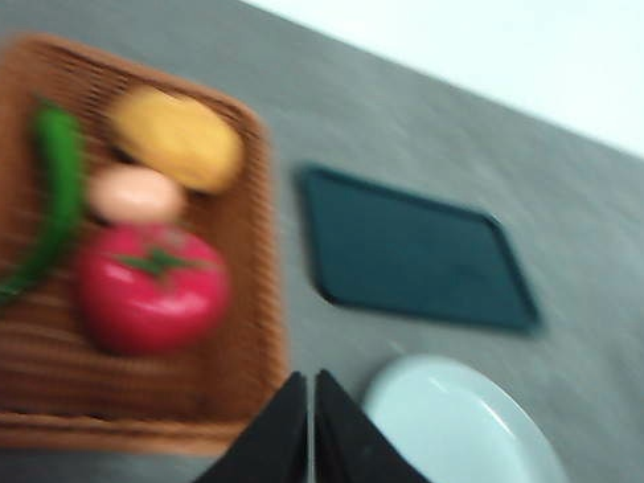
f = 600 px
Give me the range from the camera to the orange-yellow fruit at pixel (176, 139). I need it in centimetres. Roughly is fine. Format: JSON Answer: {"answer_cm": 42}
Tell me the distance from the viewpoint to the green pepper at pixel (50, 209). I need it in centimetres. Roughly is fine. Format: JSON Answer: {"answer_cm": 37}
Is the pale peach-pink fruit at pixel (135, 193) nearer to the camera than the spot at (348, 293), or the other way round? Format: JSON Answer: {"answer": "pale peach-pink fruit at pixel (135, 193)"}
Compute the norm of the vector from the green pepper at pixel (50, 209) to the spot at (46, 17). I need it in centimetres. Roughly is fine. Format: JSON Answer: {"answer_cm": 25}
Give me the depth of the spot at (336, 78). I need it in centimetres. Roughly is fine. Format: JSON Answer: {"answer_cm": 74}
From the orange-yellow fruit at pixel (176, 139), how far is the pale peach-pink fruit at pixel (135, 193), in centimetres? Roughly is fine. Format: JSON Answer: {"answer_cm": 5}
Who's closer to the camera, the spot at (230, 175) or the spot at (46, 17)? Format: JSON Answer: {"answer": "spot at (230, 175)"}
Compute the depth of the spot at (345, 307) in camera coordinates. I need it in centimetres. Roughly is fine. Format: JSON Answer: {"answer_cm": 50}
